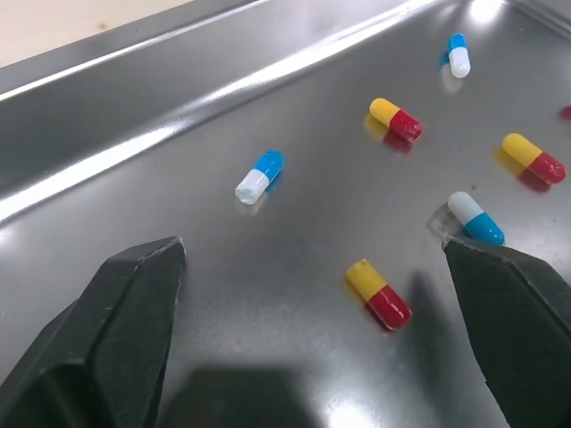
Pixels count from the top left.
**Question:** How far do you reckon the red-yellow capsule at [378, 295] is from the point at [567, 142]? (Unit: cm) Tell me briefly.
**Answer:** approx 10.1 cm

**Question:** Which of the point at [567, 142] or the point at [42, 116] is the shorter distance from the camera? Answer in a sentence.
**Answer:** The point at [42, 116] is nearer the lens.

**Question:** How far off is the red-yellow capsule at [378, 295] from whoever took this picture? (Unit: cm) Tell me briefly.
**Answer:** About 10.0 cm.

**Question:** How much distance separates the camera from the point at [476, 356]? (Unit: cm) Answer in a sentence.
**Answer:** The point at [476, 356] sits about 8.9 cm away.

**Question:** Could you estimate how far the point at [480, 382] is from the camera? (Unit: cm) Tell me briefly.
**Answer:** Roughly 9.2 cm from the viewpoint.

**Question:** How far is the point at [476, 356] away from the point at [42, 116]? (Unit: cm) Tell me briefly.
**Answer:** roughly 13.1 cm

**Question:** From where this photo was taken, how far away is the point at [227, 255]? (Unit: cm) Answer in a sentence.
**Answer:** The point at [227, 255] sits about 10.5 cm away.

